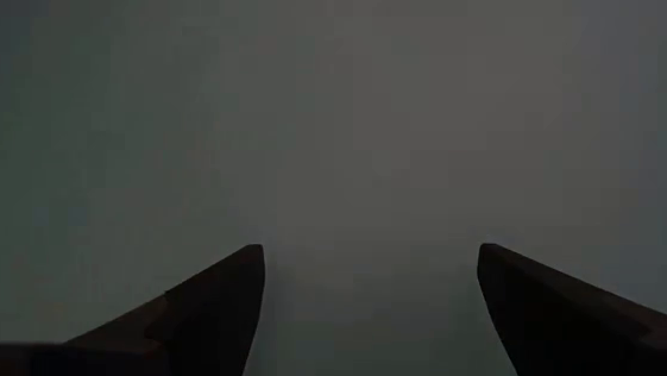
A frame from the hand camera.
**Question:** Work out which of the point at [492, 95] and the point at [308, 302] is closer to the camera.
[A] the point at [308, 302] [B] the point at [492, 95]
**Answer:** A

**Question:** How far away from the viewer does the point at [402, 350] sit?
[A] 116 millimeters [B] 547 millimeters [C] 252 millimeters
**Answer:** A

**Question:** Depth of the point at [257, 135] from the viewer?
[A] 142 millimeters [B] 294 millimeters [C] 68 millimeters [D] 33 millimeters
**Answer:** A

